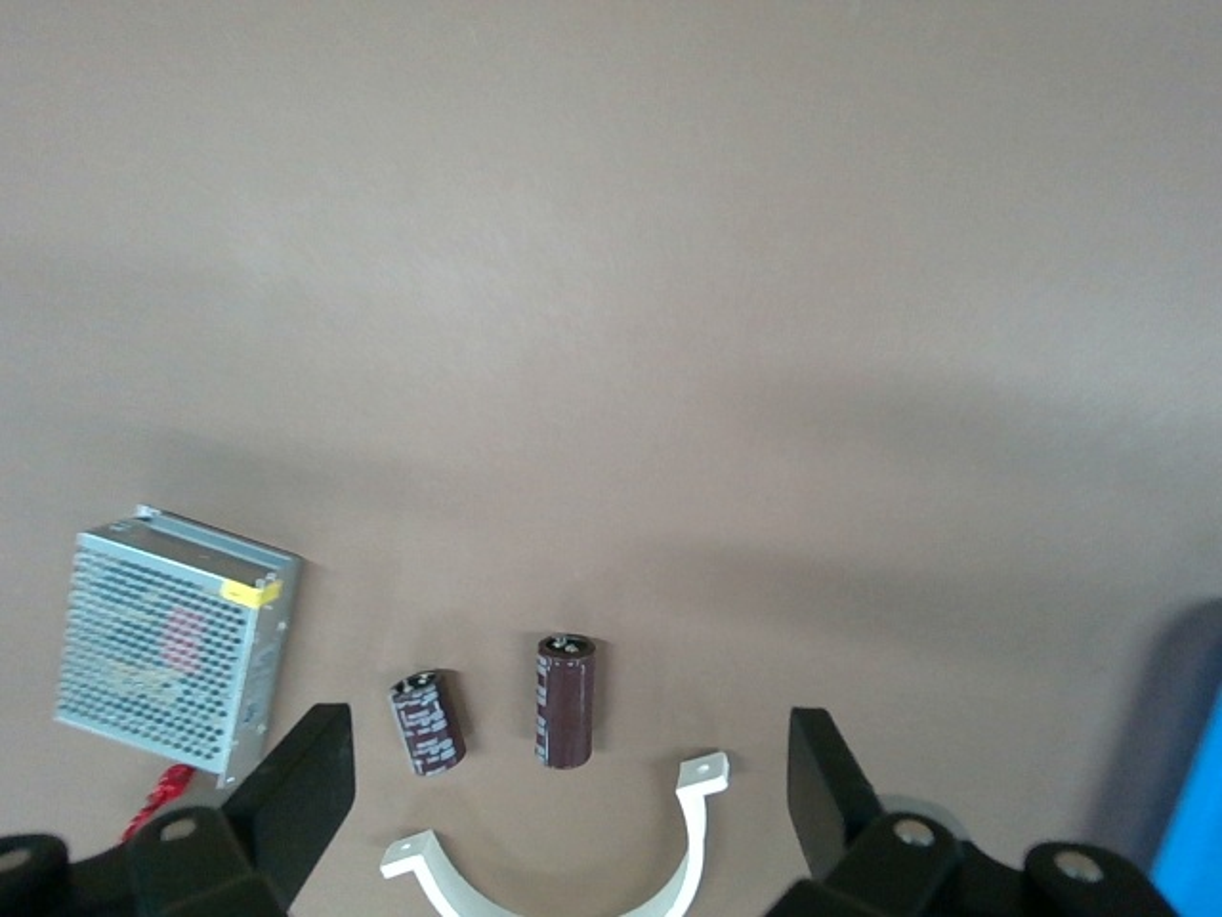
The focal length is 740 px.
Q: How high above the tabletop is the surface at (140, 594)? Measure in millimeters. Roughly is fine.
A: 37 mm
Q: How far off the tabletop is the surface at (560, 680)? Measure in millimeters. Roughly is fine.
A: 25 mm
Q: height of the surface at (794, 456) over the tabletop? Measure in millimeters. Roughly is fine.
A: 0 mm
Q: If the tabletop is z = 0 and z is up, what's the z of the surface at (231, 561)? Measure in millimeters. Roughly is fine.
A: 22 mm
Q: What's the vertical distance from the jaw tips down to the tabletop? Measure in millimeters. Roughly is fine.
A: 216 mm
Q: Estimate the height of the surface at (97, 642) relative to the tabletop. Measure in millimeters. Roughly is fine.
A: 37 mm
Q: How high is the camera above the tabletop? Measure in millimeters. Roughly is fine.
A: 366 mm
